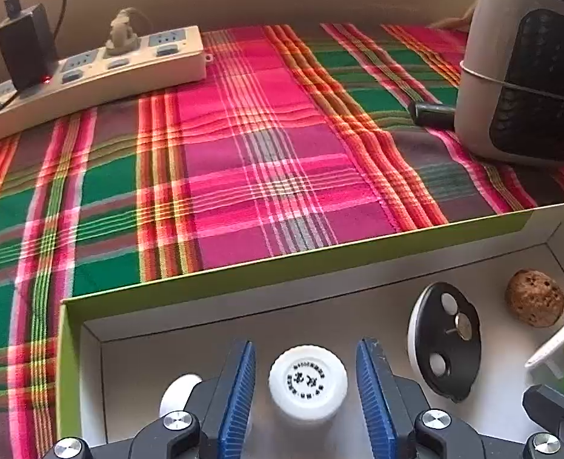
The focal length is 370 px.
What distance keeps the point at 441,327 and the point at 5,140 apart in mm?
342

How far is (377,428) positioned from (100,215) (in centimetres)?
17.5

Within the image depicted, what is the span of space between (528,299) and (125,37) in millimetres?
341

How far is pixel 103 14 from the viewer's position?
36.1 centimetres

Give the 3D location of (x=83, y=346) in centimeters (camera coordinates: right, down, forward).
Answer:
(-7.6, 4.3, 12.3)

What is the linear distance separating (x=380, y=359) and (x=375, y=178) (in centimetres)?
13.0

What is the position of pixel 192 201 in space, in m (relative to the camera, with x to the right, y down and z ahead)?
(-0.047, -0.015, 0.195)

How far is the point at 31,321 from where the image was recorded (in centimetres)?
14.8

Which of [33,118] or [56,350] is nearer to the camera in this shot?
[56,350]

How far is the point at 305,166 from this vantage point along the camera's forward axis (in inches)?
8.45

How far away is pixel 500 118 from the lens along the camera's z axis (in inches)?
7.48

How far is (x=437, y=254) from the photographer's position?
15.1cm

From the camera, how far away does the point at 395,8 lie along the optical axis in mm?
416

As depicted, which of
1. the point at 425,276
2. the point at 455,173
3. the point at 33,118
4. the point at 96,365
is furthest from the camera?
the point at 33,118

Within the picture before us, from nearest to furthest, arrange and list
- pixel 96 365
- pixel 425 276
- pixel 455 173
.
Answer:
pixel 96 365 < pixel 425 276 < pixel 455 173

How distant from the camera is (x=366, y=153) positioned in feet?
0.735

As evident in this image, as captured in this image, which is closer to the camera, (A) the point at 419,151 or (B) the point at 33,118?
(A) the point at 419,151

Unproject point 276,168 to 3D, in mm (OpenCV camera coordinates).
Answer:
(-3, -35, 213)

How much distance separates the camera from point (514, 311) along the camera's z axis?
0.142 m

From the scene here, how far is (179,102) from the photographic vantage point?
0.859 ft

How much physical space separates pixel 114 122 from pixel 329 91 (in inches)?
6.44

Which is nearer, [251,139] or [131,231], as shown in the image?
[131,231]

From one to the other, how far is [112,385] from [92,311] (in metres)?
0.033
